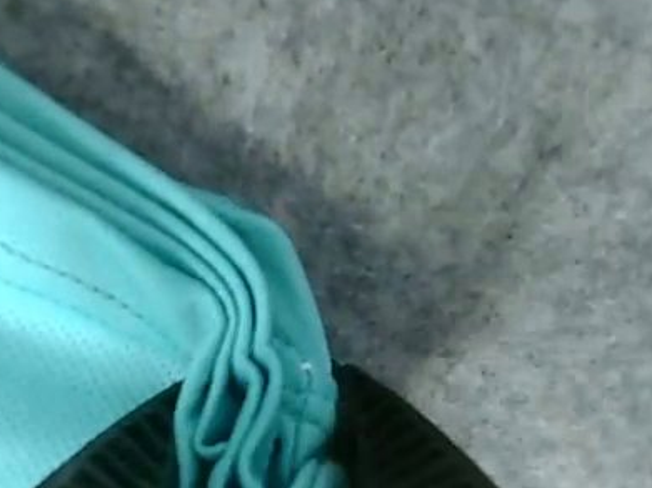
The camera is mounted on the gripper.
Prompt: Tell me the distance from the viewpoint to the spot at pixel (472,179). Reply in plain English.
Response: Looks like 4.1 inches.

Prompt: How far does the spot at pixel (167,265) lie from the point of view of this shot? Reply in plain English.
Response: About 4.2 inches.

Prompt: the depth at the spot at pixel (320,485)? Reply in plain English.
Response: Roughly 4.2 inches from the viewpoint.

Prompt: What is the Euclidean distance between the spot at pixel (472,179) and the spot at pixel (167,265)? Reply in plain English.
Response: ~1.7 inches

